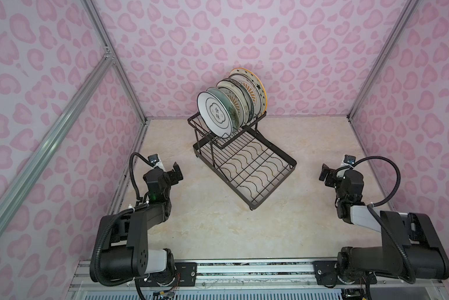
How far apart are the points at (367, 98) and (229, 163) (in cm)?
78.5
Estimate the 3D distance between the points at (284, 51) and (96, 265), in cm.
97.0
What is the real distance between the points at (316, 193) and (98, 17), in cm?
112.6
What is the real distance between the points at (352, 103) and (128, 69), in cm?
117.4
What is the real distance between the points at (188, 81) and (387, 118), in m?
0.956
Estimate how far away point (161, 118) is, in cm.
124.8
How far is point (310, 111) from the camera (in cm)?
125.5
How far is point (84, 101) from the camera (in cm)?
76.1
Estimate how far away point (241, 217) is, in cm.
87.9
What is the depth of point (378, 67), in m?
1.002
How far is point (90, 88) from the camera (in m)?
0.786
